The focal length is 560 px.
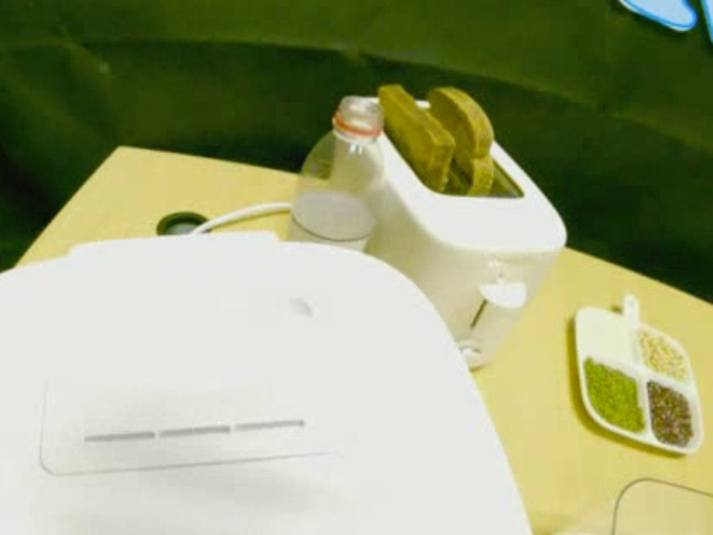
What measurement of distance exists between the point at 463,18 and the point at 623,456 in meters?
0.55

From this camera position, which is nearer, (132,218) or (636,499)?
(636,499)

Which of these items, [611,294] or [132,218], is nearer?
[132,218]

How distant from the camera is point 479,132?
1.294 ft

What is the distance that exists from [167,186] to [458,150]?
337 mm

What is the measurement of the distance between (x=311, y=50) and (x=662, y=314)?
22.73 inches

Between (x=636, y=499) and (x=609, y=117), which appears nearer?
(x=636, y=499)

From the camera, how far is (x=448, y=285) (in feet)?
1.29

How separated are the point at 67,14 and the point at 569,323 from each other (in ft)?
2.28

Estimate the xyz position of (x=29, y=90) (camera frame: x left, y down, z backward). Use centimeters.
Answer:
(38.4, -27.9, -57.6)

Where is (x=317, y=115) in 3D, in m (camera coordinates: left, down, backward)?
(0.037, -0.211, -0.650)

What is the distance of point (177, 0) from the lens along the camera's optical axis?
534 mm

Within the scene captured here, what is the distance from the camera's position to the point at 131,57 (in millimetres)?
573

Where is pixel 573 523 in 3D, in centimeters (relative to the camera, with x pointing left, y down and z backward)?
(-20.9, 23.4, -41.1)

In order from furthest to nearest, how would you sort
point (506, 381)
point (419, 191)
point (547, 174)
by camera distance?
point (547, 174) → point (506, 381) → point (419, 191)

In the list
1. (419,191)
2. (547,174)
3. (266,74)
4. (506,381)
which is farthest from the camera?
(547,174)

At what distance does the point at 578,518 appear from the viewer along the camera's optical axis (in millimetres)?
416

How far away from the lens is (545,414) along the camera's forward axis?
497mm

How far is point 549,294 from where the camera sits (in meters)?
0.63

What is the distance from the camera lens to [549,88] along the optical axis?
634 millimetres

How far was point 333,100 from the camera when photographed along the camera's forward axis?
636 mm

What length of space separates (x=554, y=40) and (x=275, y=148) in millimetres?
392

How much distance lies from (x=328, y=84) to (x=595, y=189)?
0.40m
